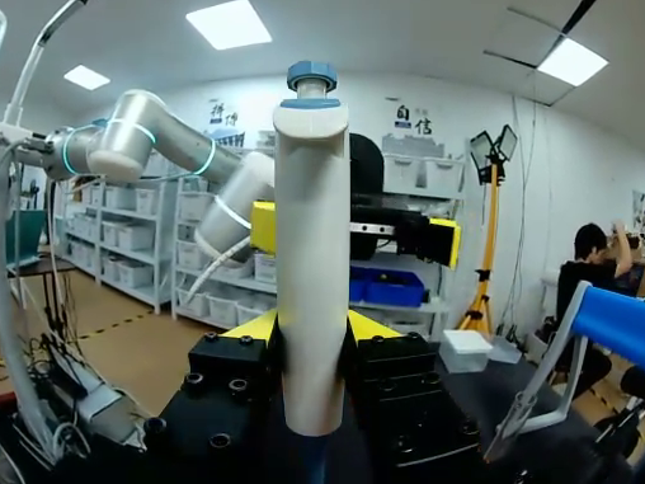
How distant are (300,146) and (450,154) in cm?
256.6

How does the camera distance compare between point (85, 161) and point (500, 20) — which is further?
point (500, 20)

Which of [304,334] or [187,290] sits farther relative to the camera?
[187,290]

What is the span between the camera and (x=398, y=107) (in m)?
2.26

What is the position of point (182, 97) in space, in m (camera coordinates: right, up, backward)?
(-1.771, 1.785, -2.673)

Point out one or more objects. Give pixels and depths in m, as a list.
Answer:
- pipette (311, 263): 0.083 m

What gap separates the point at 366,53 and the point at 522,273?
102.53 inches

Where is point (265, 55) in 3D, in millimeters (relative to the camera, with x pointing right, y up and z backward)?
(-548, 1814, -2118)

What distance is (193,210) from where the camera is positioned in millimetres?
2020

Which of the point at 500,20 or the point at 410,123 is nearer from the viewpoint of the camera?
the point at 500,20

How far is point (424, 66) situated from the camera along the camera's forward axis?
6.615 ft

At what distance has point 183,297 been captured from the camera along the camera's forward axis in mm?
2111

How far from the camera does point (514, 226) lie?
6.955ft

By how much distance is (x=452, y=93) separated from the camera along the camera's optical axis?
215.4cm

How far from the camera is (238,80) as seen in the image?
99.80 inches

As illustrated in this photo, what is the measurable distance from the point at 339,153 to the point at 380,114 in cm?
256.3

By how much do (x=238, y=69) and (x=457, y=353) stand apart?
308.3 centimetres

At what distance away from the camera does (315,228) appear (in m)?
0.08
